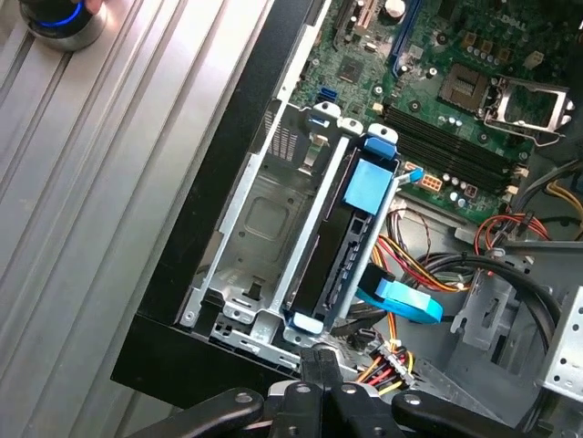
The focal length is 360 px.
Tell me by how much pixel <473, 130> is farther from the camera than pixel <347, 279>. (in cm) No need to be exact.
14
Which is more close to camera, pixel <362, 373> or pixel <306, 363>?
pixel <306, 363>
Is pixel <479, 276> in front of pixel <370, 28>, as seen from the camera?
yes
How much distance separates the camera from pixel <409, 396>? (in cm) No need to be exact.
11
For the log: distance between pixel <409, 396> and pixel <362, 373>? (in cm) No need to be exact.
8
